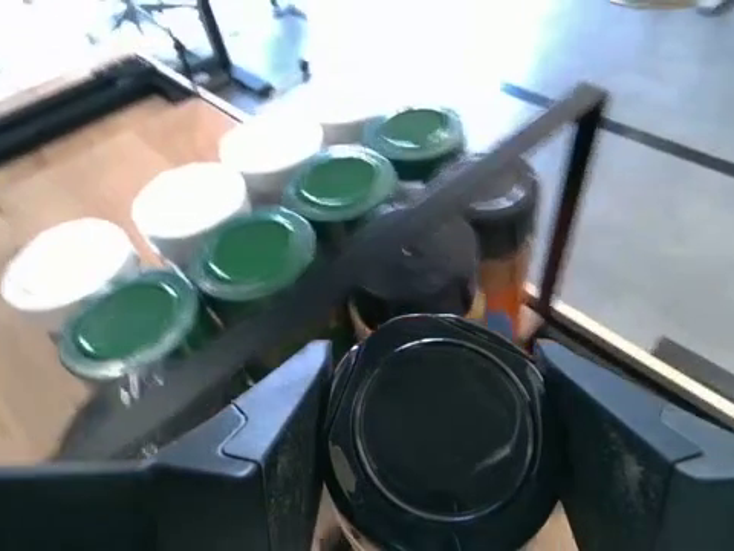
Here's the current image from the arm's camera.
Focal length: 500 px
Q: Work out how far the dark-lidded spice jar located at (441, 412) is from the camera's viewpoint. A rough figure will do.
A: approx. 9 centimetres
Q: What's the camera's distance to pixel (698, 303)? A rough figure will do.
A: approx. 122 centimetres
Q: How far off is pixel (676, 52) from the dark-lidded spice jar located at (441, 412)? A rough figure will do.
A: approx. 259 centimetres
